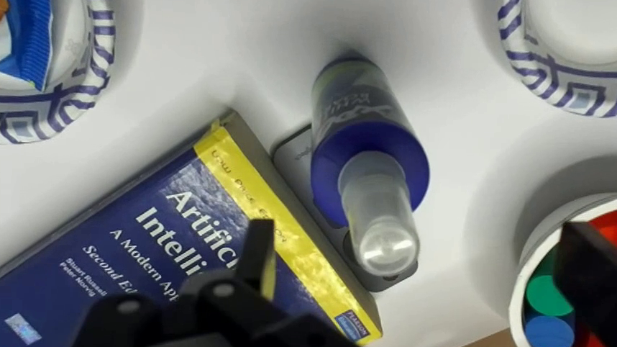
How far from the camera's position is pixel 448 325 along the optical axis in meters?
0.425

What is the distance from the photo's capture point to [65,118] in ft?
1.031

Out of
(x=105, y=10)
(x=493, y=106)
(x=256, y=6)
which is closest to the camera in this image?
(x=105, y=10)

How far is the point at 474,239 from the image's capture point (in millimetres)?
392

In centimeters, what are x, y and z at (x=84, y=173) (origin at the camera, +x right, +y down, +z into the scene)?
(-15.6, 0.0, 37.0)

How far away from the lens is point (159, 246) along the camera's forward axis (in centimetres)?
34.2

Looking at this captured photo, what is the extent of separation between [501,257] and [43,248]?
32.5 centimetres

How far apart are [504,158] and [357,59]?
0.126 m

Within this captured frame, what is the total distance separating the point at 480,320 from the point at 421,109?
18.8cm

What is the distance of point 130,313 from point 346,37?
0.260 metres

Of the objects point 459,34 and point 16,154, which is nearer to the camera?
point 459,34

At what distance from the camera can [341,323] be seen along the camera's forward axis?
363 mm

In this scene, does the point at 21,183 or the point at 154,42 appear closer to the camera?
the point at 154,42

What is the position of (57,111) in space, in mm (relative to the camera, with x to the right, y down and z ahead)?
(-149, -37, 317)

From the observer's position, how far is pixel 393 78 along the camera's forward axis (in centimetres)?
34.2

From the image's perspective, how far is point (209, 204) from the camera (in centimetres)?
32.9

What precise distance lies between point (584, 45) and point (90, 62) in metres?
0.303

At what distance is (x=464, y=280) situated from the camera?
1.335ft

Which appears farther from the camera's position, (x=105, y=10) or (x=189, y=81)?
(x=189, y=81)

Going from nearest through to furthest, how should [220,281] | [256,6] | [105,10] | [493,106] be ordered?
[220,281] < [105,10] < [256,6] < [493,106]

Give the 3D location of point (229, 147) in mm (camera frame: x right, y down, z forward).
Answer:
(-47, -16, 314)

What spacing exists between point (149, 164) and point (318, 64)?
0.446ft

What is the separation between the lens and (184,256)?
13.54 inches
